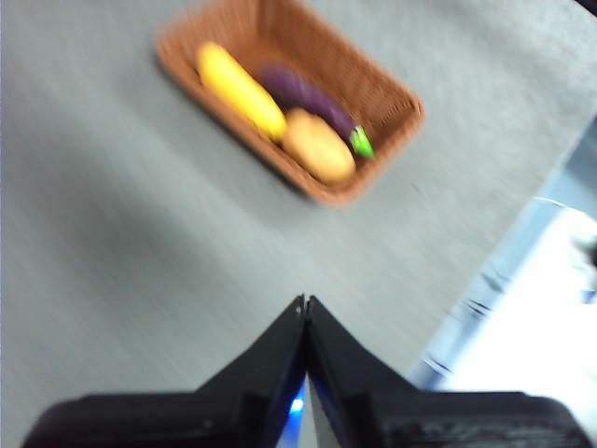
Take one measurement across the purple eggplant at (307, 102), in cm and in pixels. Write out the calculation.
Actual size ≈ 16.0 cm
Edge pixels: (261, 71), (369, 143)
Apparent size = √((369 - 261)² + (143 - 71)²) = 130 px
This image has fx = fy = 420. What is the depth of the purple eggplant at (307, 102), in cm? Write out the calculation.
Depth = focal length · actual size / apparent size = 420 · 16.0 / 130 = 51.7 cm
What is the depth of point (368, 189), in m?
0.54
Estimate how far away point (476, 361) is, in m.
0.50
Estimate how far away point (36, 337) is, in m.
0.42
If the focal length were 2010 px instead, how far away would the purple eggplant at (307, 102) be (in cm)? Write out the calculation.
Depth = focal length · actual size / apparent size = 2010 · 16.0 / 130 = 247.4 cm
